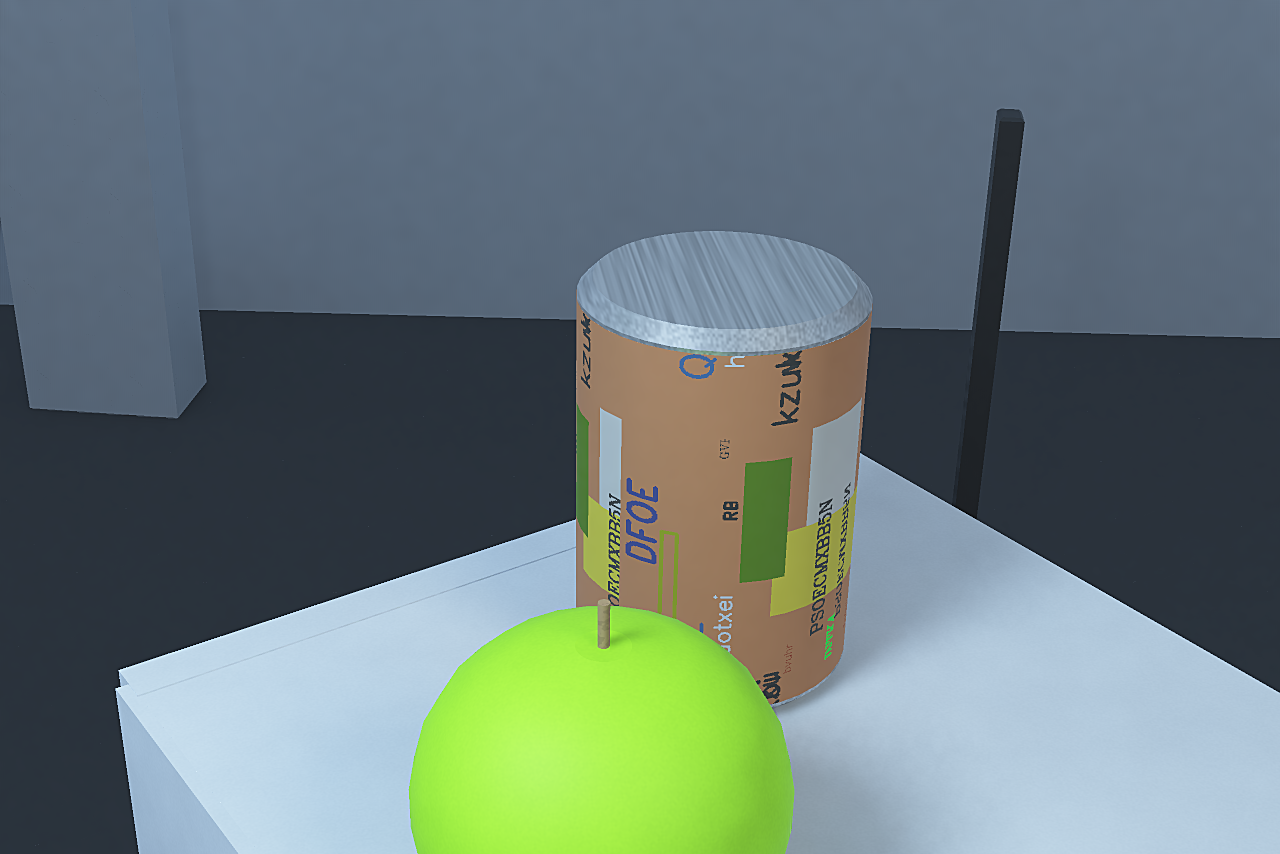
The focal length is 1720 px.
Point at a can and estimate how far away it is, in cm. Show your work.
Pixel: (723, 443)
Opposite edges: (576, 455), (857, 478)
Apparent span = √((857 − 576)² + (478 − 455)²) = 282 px
Actual span ≈ 7.1 cm
Distance = focal length × actual span ÷ apparent span = 1720 × 7.1 ÷ 282 = 43.3 cm
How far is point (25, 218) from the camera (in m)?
3.157
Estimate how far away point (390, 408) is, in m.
3.372
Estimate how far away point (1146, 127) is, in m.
3.561
